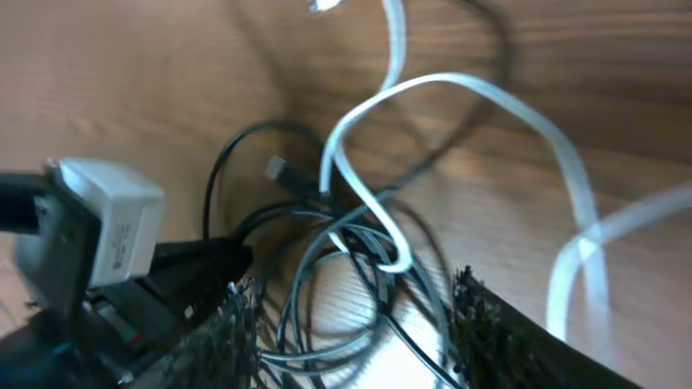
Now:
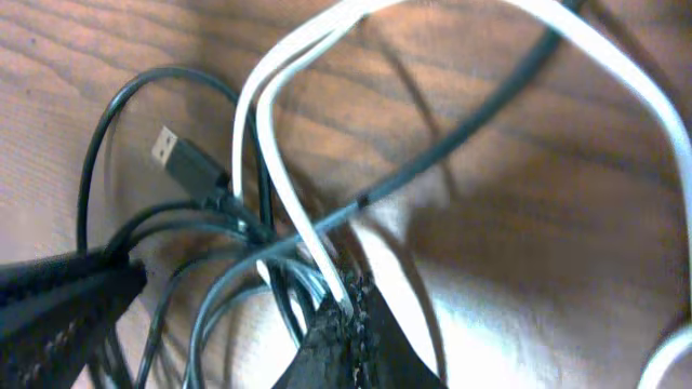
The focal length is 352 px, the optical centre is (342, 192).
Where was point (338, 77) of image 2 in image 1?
[374, 124]
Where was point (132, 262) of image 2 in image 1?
[244, 245]
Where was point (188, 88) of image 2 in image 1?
[280, 135]
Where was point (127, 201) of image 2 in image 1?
[235, 209]
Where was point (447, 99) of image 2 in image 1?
[434, 134]
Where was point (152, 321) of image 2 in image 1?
[257, 289]
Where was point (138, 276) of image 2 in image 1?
[249, 253]
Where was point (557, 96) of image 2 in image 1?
[490, 129]
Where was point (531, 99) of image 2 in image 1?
[478, 131]
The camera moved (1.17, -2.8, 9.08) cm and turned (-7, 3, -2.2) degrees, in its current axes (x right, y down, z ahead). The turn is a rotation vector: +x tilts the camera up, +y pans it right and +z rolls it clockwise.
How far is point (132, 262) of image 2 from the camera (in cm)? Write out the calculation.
Same point in image 1: (244, 245)
Lens distortion: small
With the camera's turn undone = (244, 245) rotated by (7, -3, 2.2) degrees = (224, 198)
Shift in x = 224 - 132 = 92 px
Pixels from centre = 224 - 342 = -118 px
Depth = (focal length × move right - pixels from centre × move ahead) / shift = (352 × 1.17 - (-118) × 9.08) / 92 = (411.84 - (-1071.44)) / 92 = 1483.28 / 92 = 16.1 cm
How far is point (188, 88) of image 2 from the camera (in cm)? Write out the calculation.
Same point in image 1: (280, 135)
Lens distortion: small
With the camera's turn undone = (280, 135) rotated by (7, -3, 2.2) degrees = (262, 86)
Shift in x = 262 - 188 = 74 px
Pixels from centre = 262 - 342 = -80 px
Depth = (focal length × move right - pixels from centre × move ahead) / shift = (352 × 1.17 - (-80) × 9.08) / 74 = (411.84 - (-726.4)) / 74 = 1138.24 / 74 = 15.4 cm
